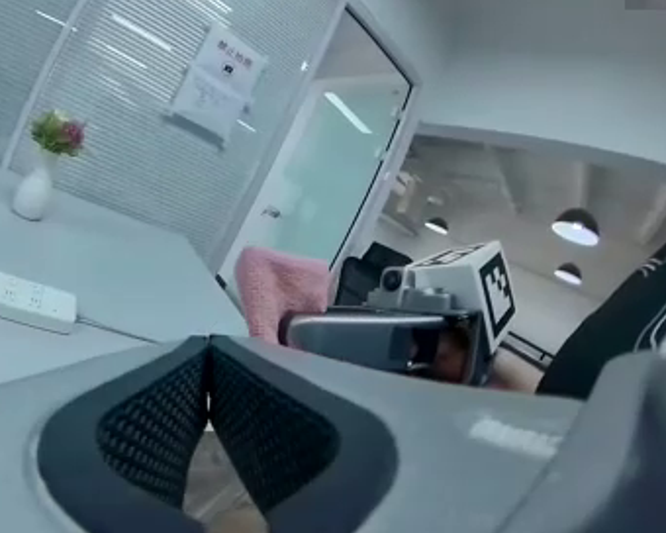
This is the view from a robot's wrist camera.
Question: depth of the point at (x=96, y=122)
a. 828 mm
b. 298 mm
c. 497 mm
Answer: a.

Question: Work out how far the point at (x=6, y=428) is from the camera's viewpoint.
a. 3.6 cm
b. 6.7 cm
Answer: a.

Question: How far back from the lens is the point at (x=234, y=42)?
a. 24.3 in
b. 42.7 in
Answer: b.

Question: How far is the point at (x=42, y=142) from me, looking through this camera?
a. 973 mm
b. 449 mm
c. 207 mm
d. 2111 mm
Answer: b.

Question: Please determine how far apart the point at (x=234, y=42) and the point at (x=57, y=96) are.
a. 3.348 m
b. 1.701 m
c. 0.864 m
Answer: c.

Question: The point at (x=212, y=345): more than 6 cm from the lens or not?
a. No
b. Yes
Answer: b.

